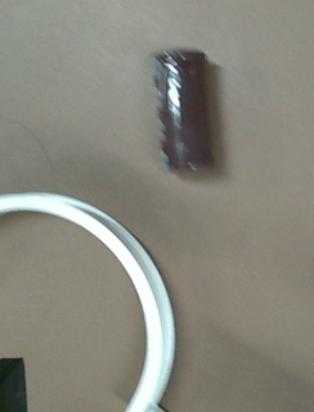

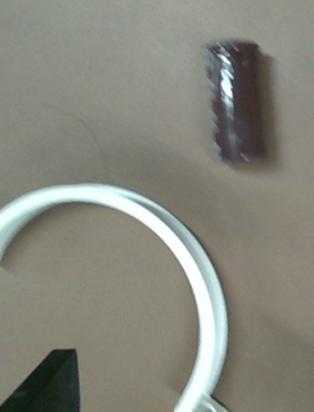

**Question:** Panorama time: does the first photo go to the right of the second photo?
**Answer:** Yes.

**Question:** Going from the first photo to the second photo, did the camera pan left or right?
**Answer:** Left.

